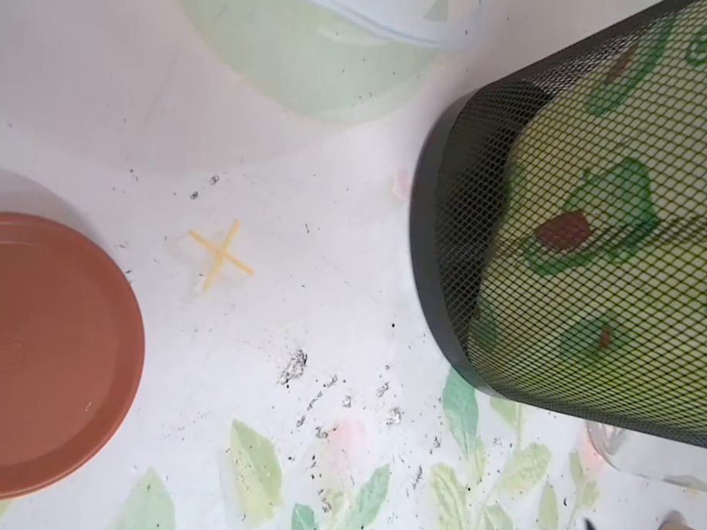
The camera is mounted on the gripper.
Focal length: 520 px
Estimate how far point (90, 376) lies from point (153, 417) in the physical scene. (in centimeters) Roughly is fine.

Approx. 4 cm

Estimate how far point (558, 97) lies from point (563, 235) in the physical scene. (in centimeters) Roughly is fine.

Approx. 7 cm

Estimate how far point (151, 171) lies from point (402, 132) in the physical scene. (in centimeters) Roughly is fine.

Approx. 14 cm

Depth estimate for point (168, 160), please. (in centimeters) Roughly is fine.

Approx. 20 cm

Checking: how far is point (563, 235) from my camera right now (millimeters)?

Approx. 231 mm

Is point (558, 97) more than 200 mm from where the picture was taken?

Yes

